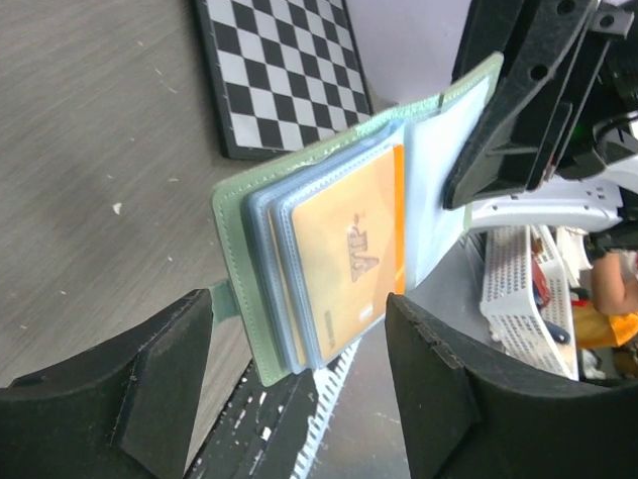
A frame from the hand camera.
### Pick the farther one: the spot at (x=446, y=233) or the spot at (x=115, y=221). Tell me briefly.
Farther: the spot at (x=115, y=221)

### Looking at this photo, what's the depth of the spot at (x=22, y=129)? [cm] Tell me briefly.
About 31.9 centimeters.

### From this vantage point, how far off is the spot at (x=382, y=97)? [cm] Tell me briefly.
It's 79.9 centimeters away.

